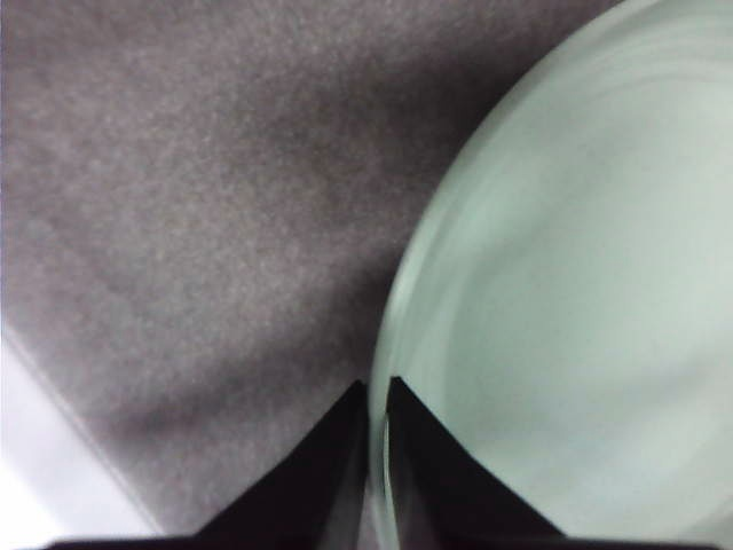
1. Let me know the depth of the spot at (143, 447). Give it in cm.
I'd say 13.5 cm.
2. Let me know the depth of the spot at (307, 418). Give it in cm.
I'd say 14.4 cm.
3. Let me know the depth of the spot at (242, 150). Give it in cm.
I'd say 12.1 cm.
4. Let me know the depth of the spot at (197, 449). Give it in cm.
I'd say 13.9 cm.
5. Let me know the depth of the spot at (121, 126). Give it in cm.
I'd say 11.3 cm.
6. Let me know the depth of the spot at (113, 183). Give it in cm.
I'd say 11.6 cm.
